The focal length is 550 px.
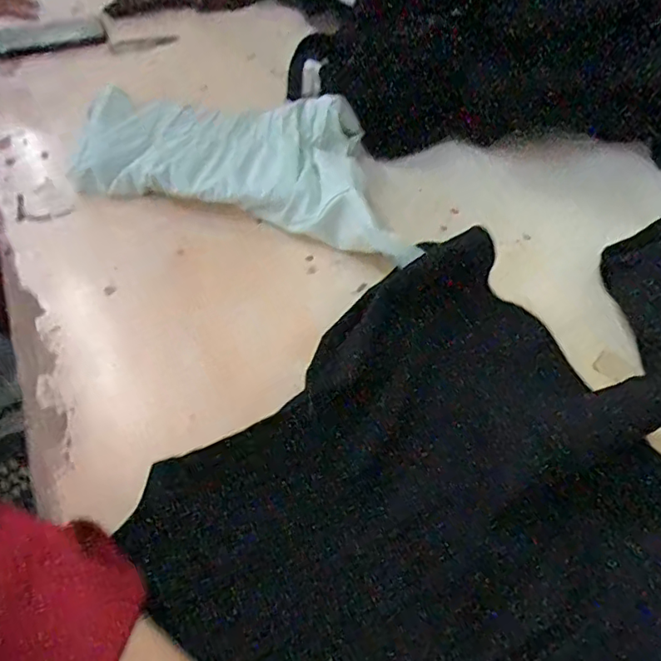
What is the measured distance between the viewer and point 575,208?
60.9 centimetres

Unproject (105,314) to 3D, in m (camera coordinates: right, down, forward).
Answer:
(-0.209, -0.015, 0.515)

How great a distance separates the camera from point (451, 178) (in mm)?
620

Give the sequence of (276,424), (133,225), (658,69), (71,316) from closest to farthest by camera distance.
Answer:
(276,424), (71,316), (133,225), (658,69)

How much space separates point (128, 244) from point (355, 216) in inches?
9.06

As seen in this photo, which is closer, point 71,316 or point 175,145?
point 71,316

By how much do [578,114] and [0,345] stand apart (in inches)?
41.26

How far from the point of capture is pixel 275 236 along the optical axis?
55.2cm

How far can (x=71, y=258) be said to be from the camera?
56.2cm

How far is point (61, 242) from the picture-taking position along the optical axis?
0.574 metres

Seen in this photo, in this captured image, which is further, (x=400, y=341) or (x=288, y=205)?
(x=288, y=205)

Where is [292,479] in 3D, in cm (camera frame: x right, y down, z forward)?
(-2.6, 10.4, 38.5)

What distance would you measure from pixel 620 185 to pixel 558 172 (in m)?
0.070

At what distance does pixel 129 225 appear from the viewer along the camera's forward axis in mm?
570

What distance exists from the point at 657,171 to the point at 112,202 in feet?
2.039

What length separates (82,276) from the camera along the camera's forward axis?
54.2 centimetres

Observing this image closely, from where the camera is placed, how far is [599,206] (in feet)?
2.032

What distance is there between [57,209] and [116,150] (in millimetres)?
90

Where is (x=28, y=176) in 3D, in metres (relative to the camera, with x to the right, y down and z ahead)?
(-0.348, -0.178, 0.640)

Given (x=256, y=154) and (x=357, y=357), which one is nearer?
(x=357, y=357)

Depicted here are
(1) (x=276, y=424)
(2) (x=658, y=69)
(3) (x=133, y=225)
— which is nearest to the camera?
(1) (x=276, y=424)

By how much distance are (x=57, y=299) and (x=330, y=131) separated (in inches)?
12.74

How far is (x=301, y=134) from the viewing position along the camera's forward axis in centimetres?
58.0
